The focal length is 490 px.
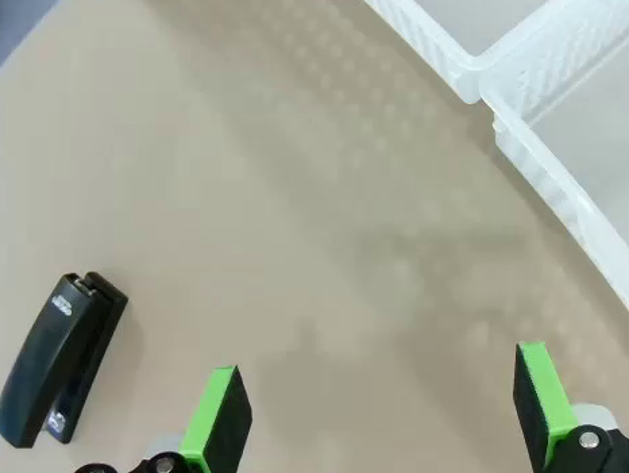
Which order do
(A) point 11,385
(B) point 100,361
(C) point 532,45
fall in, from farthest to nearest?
1. (B) point 100,361
2. (A) point 11,385
3. (C) point 532,45

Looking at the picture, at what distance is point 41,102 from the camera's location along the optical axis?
0.323 metres

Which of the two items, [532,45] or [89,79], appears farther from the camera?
[89,79]

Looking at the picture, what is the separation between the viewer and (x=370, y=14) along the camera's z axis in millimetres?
260

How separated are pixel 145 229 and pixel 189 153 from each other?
0.175 ft

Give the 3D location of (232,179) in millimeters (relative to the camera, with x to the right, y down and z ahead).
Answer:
(-46, -32, 273)

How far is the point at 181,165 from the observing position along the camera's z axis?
0.283 m

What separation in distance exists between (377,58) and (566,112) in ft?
0.349

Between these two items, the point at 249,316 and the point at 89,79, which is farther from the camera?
the point at 89,79

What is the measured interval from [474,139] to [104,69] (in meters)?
0.249

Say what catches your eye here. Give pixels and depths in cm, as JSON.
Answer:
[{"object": "black stapler", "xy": [61, 361], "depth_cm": 24.9}]

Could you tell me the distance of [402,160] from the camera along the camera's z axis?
248 mm

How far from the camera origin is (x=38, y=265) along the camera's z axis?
308mm

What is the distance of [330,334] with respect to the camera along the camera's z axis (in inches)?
9.86

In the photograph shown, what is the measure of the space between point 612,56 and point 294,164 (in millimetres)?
187

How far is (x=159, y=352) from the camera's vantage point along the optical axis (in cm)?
27.6

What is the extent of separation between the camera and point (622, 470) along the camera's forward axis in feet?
0.261

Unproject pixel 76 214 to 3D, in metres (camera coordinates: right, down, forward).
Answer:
(-0.160, -0.014, 0.302)
